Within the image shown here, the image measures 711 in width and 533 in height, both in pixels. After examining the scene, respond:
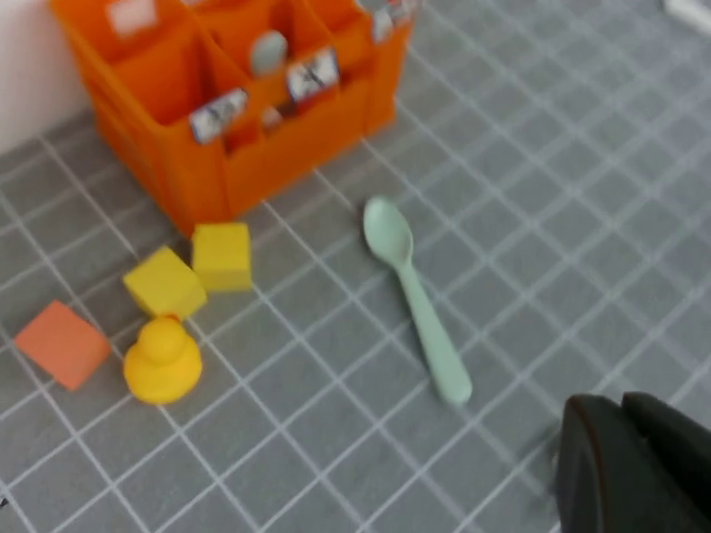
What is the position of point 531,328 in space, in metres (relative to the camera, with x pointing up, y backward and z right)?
(-0.038, -0.484, 0.130)

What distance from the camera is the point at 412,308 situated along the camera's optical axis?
0.472m

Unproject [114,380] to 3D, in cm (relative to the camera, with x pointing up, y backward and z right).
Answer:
(-7.0, -45.2, -15.8)

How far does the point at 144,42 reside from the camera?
49.8 cm

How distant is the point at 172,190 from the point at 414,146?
0.205m

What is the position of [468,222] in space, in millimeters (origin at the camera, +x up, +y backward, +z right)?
(41, -523, 91)

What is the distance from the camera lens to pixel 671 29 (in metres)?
0.640

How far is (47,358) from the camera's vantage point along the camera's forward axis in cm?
41.9

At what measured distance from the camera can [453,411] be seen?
45.1 centimetres

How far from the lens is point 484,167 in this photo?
55.0 cm

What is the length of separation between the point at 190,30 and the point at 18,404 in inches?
11.05

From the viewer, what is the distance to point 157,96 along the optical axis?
0.499 metres

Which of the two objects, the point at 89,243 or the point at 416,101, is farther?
the point at 416,101

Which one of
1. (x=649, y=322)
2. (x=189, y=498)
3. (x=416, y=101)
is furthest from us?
(x=416, y=101)

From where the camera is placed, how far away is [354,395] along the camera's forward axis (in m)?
0.452

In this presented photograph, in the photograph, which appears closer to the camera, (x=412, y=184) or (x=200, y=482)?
(x=200, y=482)

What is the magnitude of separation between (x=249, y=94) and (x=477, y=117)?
0.765 ft

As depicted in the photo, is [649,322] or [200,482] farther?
[649,322]

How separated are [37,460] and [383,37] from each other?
1.179ft

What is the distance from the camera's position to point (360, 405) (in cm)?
45.0

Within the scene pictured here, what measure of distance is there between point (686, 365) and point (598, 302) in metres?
0.072

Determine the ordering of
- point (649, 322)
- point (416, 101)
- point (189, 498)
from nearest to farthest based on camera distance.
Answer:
point (189, 498) < point (649, 322) < point (416, 101)

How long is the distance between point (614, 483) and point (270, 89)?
381 mm
